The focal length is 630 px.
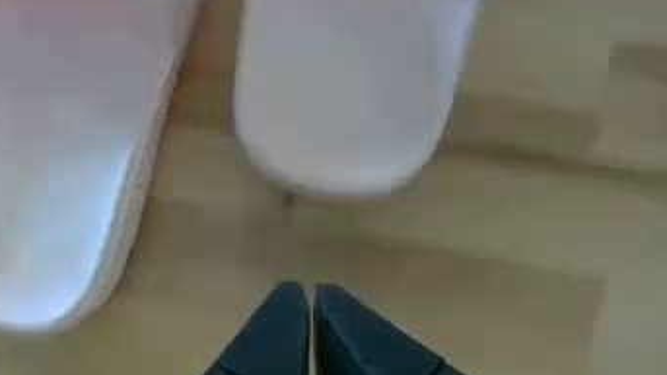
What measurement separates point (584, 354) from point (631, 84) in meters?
0.104

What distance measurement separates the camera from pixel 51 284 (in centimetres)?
23.4

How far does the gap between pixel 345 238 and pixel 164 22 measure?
10.8 centimetres

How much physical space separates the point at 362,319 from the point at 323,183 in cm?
13.5

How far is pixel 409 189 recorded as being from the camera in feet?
0.832

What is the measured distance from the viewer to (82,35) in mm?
228

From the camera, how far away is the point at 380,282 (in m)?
0.256

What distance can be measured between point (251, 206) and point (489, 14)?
11.8 cm

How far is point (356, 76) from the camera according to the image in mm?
225

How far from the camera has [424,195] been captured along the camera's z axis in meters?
0.254

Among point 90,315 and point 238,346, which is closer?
point 238,346

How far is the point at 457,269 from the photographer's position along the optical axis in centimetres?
25.5

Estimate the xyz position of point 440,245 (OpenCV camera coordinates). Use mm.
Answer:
(41, 23, 255)

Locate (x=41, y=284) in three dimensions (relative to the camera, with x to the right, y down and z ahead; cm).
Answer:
(-11.3, 3.8, 23.5)

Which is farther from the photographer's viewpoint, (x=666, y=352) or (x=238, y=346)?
(x=666, y=352)

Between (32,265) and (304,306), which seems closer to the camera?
(304,306)

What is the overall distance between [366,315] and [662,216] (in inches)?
7.78

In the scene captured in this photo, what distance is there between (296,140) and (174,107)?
2.52 inches

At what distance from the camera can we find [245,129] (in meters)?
0.224

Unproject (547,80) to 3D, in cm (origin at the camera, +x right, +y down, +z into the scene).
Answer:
(8.0, -4.0, 25.0)

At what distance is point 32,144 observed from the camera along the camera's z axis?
236 mm
